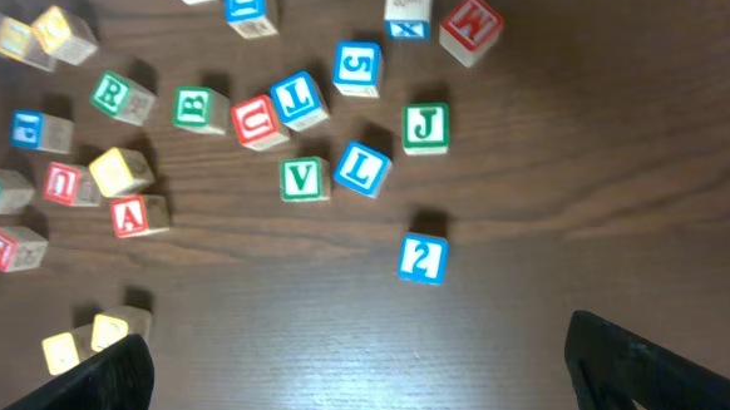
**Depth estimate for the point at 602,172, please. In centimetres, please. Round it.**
29 centimetres.

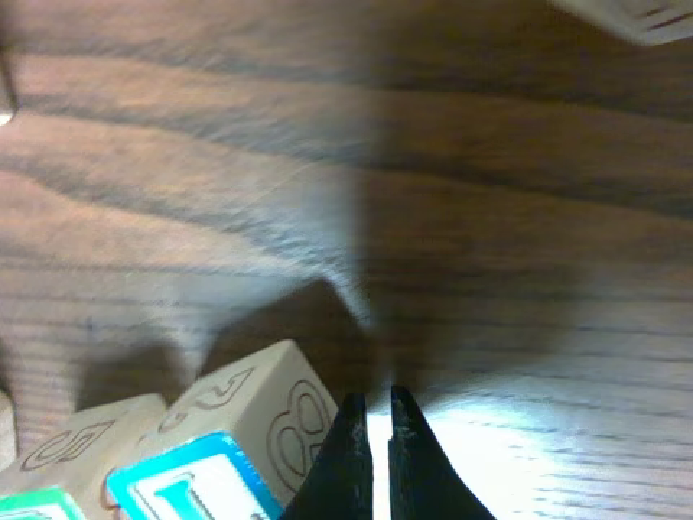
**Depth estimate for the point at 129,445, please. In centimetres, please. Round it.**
10 centimetres.

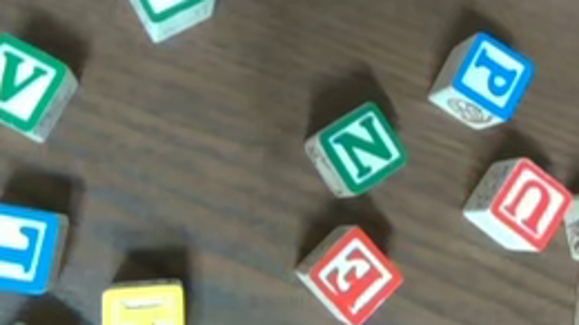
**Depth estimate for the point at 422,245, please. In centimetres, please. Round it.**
33 centimetres.

